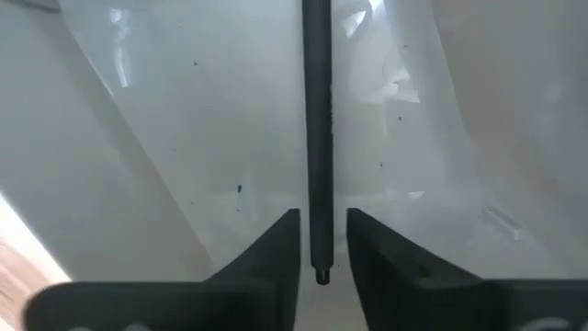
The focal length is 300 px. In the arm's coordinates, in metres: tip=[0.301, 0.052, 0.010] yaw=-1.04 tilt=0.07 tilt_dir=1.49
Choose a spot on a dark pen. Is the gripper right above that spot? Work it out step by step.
Dark pen: pixel (316, 138)
Going straight down, the gripper lands at: (322, 204)
Error right in the image: about -0.003 m
Error up in the image: about 0.027 m
Image right, in the arm's axes = (cos(yaw), sin(yaw)) = (cos(-1.04), sin(-1.04)) = (0.506, -0.862)
Image up, in the arm's axes = (-sin(yaw), cos(yaw)) = (0.862, 0.506)
Move = error right * image right + error up * image up = -0.003 * (0.506, -0.862) + 0.027 * (0.862, 0.506) = (0.022, 0.016) m
Target = tip + move = (0.301, 0.052) + (0.022, 0.016) = (0.323, 0.068) m
Length of the move = sqrt(0.022^2 + 0.016^2) = 0.027 m
Lined up (within 0.02 m)? 0.027 >= 0.02, so no
